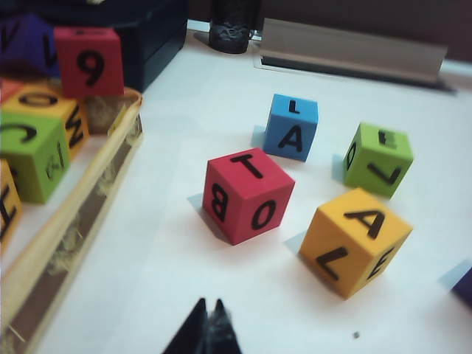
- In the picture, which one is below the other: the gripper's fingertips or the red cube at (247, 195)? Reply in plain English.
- The gripper's fingertips appear below the red cube at (247, 195) in the picture.
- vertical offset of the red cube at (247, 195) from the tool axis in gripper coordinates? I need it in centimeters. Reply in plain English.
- The up/down move of the end effector in its own frame that lines it up with the red cube at (247, 195) is 5 cm down.
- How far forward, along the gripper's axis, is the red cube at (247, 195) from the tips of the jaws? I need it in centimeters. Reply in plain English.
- The forward offset of the red cube at (247, 195) from the gripper's fingertips along the tool axis is 14 cm.
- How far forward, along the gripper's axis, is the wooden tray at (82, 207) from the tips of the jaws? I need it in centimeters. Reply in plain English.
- The forward offset of the wooden tray at (82, 207) from the gripper's fingertips along the tool axis is 12 cm.
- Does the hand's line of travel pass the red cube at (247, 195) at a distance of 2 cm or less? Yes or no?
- no
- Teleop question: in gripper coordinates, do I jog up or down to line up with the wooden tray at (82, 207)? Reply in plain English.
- To aim directly at the wooden tray at (82, 207), the end effector must shift, in its own frame, down.
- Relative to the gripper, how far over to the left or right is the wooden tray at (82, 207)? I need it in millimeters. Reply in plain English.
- The lateral shift required before the jaws line up with the wooden tray at (82, 207) is 98 mm left.
